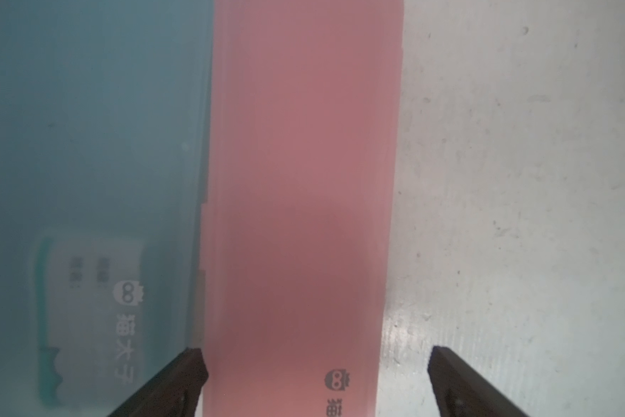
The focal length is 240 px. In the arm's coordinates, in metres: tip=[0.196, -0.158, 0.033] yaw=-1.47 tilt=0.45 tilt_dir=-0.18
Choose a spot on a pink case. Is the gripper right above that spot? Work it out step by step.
Pink case: pixel (309, 49)
Where the gripper would land: (301, 333)
Offset right in the image ≈ 0.004 m
Offset up in the image ≈ 0.121 m
Image right, in the arm's axes = (cos(yaw), sin(yaw)) = (cos(-1.47), sin(-1.47)) = (0.101, -0.995)
Image up, in the arm's axes = (-sin(yaw), cos(yaw)) = (0.995, 0.101)
Move = offset right · image right + offset up · image up = 0.004 · (0.101, -0.995) + 0.121 · (0.995, 0.101) = (0.121, 0.008) m
New position = tip + move = (0.196, -0.158) + (0.121, 0.008) = (0.317, -0.150) m
Distance to move = √(0.121² + 0.008²) = 0.121 m
Lined up (within 0.02 m)? 0.121 ≥ 0.02, so no
